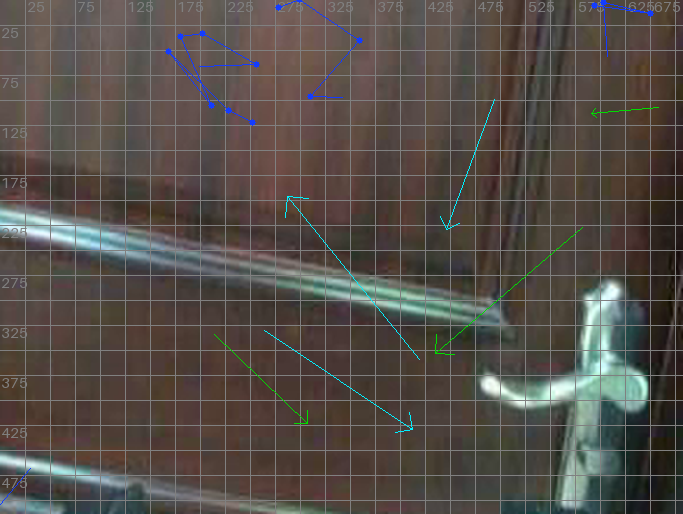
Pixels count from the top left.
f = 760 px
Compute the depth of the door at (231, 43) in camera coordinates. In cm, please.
54.1 cm
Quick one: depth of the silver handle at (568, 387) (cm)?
54.0 cm
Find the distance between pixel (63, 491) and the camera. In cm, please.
56.2 cm
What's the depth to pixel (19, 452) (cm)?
55.7 cm
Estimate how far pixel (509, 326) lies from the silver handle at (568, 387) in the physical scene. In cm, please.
5.8 cm
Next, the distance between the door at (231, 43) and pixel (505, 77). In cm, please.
19.9 cm
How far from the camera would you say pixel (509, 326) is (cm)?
57.9 cm
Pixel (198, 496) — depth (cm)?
57.4 cm
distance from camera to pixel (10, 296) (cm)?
54.1 cm
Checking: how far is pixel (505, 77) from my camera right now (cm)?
55.9 cm
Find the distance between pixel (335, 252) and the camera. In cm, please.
56.6 cm
